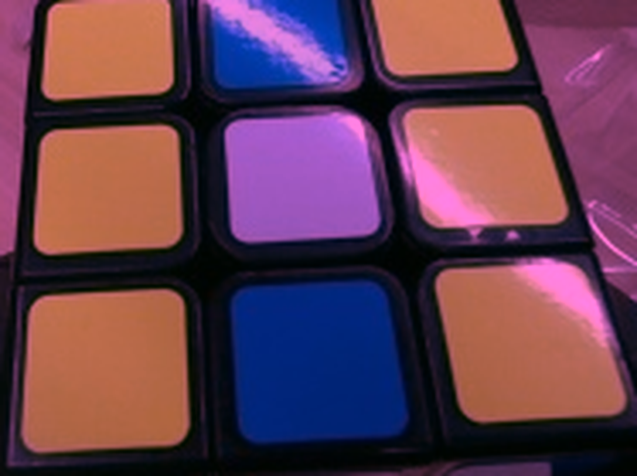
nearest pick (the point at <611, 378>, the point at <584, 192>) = point at <611, 378>
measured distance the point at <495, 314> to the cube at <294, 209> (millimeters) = 22
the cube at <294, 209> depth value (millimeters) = 76
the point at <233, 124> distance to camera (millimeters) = 80
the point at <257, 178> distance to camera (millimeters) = 77
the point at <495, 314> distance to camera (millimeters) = 73
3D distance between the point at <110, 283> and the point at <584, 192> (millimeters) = 245
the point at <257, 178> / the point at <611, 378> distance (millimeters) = 38
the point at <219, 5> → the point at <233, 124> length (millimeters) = 17
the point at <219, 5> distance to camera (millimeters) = 87
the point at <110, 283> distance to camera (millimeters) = 70
